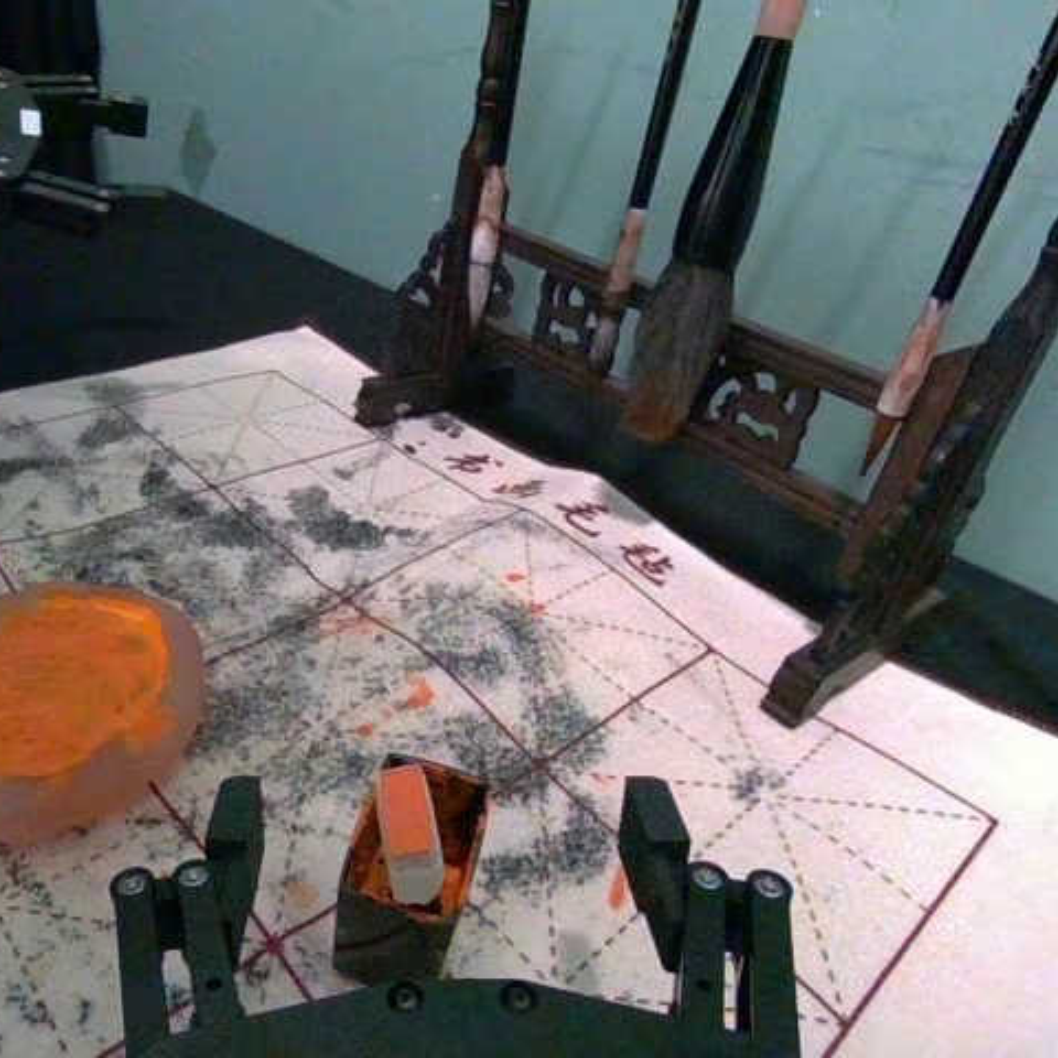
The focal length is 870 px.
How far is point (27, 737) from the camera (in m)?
0.23
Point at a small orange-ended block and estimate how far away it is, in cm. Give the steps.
Location: (400, 787)
Edge pixels: (395, 767), (422, 901)
Size in the image = √((422 − 395)² + (901 − 767)²) = 137 px
Real size ≈ 2.7 cm
Depth = focal length × real size / size in the image = 870 × 2.7 / 137 = 17.1 cm
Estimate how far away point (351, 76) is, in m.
0.62
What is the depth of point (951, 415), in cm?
26.7
